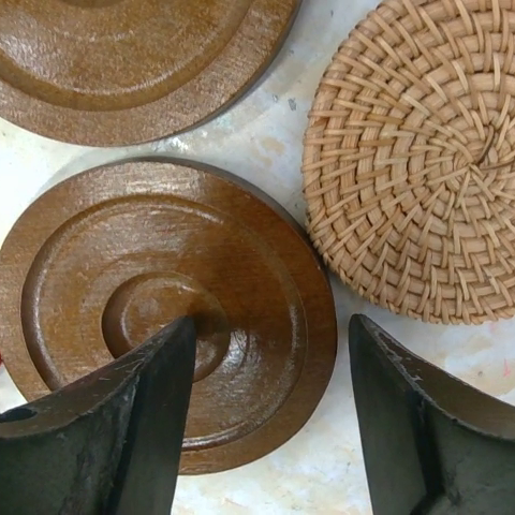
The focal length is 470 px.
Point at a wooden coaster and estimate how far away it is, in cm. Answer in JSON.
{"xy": [152, 241], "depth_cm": 13.7}
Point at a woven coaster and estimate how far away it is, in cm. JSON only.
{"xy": [482, 140], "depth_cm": 12.6}
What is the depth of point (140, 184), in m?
0.131
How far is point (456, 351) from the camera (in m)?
0.154
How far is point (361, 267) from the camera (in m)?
0.140
